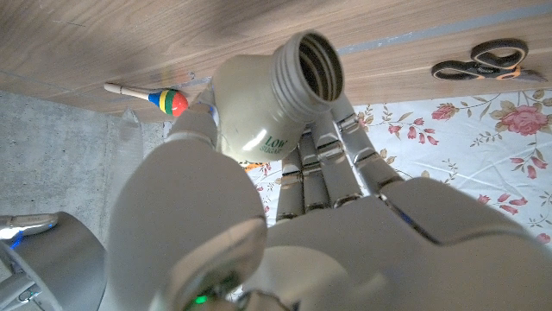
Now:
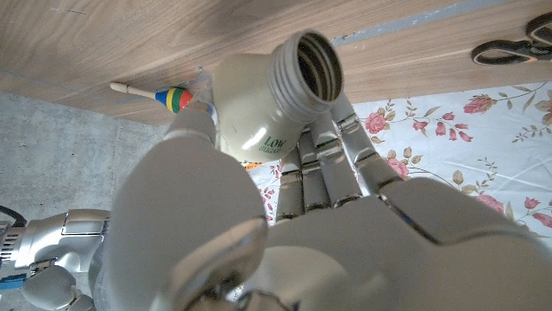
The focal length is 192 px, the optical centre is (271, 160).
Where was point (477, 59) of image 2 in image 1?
[436, 74]
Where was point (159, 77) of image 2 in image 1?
[152, 80]
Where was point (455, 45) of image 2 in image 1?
[417, 63]
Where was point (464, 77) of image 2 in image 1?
[430, 88]
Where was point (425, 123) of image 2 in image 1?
[399, 128]
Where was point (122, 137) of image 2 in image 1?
[113, 134]
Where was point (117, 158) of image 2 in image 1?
[109, 155]
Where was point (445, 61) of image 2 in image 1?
[411, 75]
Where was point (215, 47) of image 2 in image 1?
[206, 57]
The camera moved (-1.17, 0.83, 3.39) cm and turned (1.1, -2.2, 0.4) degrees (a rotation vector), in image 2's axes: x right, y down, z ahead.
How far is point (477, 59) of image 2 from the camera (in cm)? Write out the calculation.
Match in image 1: (436, 74)
Lens distortion: small, but non-square pixels can throw off triangulation
Estimated depth ≈ 28.4 cm
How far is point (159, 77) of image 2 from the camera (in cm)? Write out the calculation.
Match in image 1: (152, 80)
Lens distortion: small, but non-square pixels can throw off triangulation
Estimated depth ≈ 41.0 cm
